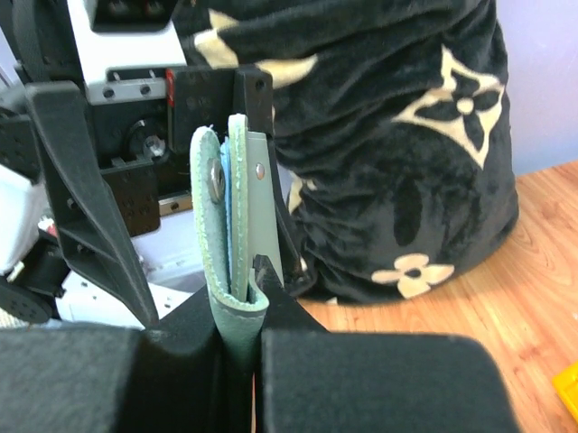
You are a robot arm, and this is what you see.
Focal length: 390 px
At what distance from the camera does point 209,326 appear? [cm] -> ~8.1 cm
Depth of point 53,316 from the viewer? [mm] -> ~446 mm
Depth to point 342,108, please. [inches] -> ~16.3 in
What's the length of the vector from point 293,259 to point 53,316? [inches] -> ~14.5 in
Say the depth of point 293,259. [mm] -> ~230 mm
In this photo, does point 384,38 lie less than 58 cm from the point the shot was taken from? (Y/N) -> Y
